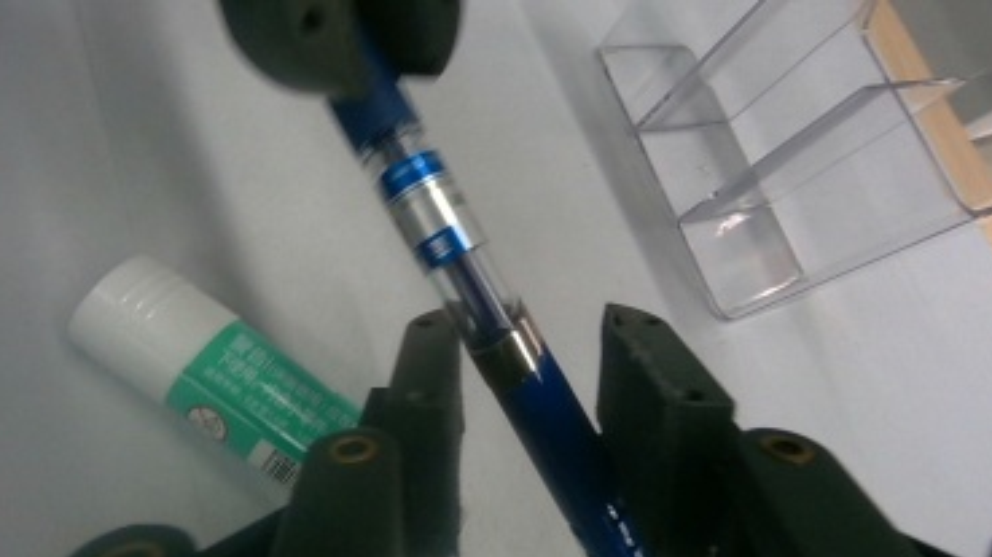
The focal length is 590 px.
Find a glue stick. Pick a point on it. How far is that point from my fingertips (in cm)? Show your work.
Where the fingertips would meet: pixel (525, 367), depth ≈ 11.2 cm
Glue stick: pixel (213, 369), depth ≈ 12.4 cm
Ahead = object depth − fingertip depth = 12.4 − 11.2 = 1.2 cm
Right of the fingertips ≈ -6.6 cm
Down from the fingertips ≈ 0.2 cm
Distance = √(ahead² + right² + down²) = √(1.2² + (-6.6)² + 0.2²) = 6.7 cm
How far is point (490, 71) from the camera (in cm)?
21.7
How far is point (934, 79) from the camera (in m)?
0.19
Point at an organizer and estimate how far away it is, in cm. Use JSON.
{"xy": [799, 162], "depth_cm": 17.6}
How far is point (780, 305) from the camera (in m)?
0.23
